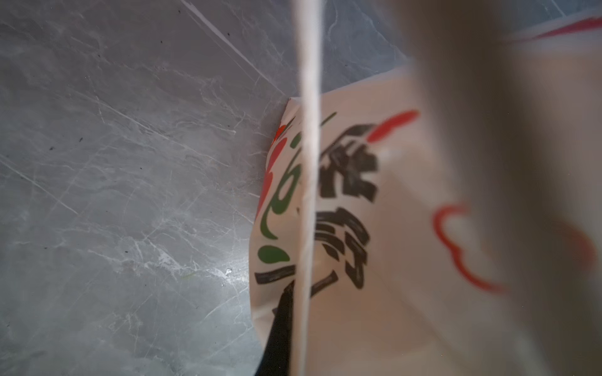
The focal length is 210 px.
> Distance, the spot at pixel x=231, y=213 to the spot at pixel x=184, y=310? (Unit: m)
0.119 m
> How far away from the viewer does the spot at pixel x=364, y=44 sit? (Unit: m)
0.263 m
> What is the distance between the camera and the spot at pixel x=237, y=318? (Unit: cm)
26.3 cm
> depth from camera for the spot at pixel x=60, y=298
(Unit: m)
0.212 m
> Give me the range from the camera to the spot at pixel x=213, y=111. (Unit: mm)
227 mm
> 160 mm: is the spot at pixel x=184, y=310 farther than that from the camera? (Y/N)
Y
